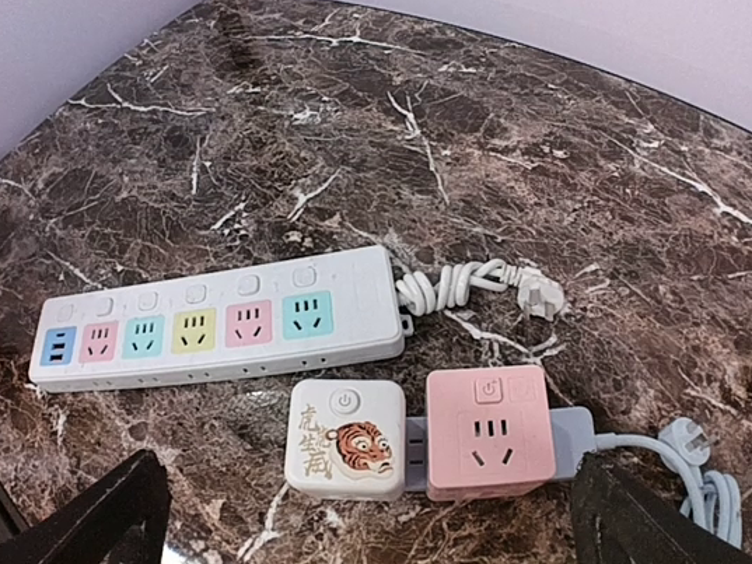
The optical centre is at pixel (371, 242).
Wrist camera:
1. What is the vector from the point where the gripper's fingertips close together to the plug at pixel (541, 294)? Camera axes: x right, y down, z forward. Unit: centimetres.
(11.9, -1.6, 22.9)
